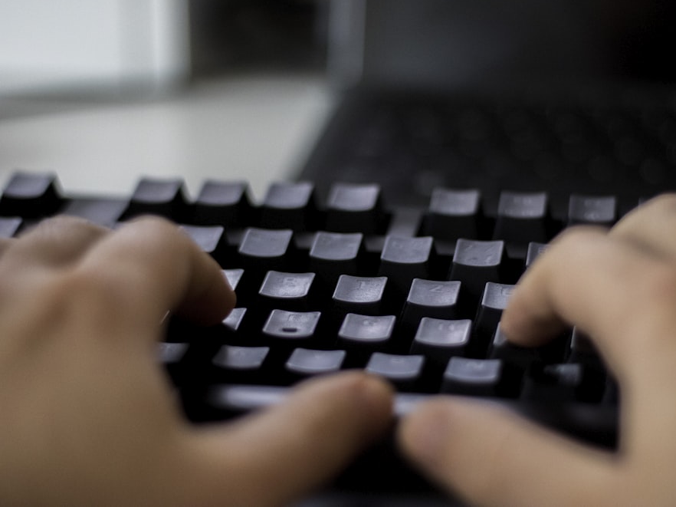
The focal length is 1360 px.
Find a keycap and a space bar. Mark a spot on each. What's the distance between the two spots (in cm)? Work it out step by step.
Keycap: pixel (562, 383), depth: about 32.6 cm
Space bar: pixel (546, 415), depth: about 31.4 cm
Difference across the image: about 0.8 cm
Depth difference = 32.6 - 31.4 = 1.2 cm
Total distance = sqrt(difference across the image^2 + depth difference^2) = sqrt(0.8^2 + 1.2^2) = 1.4 cm
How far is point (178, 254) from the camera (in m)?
0.326
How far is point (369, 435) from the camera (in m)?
0.299
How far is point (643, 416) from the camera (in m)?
0.280
